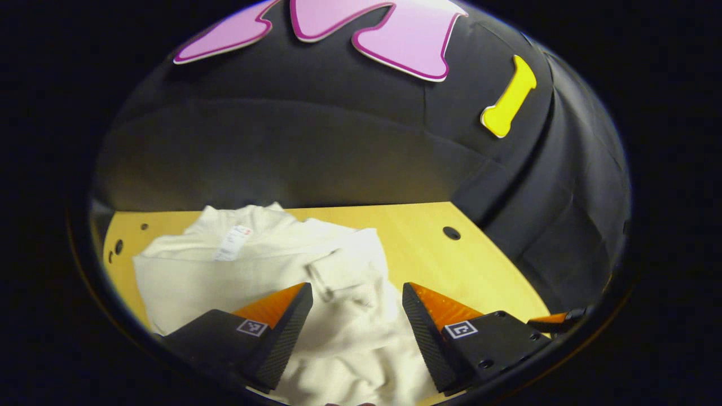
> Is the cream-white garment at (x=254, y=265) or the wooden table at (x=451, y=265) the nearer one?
Pretty sure it's the cream-white garment.
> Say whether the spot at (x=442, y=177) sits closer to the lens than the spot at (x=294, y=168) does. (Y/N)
N
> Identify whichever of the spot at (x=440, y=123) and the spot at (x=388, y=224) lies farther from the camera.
The spot at (x=388, y=224), it's more distant.
